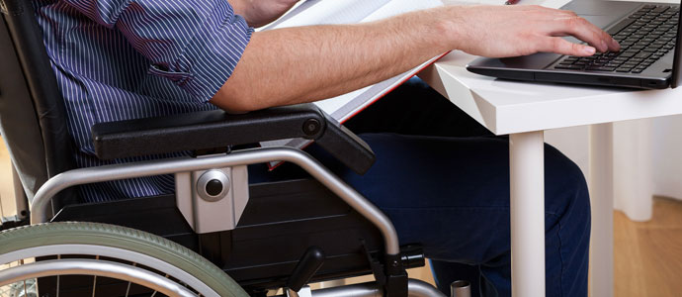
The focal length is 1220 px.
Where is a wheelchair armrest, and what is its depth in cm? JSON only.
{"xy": [230, 134], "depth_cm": 146.2}
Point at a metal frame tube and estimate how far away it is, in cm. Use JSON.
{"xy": [214, 162], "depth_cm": 147.5}
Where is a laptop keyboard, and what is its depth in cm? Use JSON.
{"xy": [634, 43], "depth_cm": 161.2}
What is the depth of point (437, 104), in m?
2.05
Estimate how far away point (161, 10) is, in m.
1.47
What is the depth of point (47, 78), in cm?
149.2
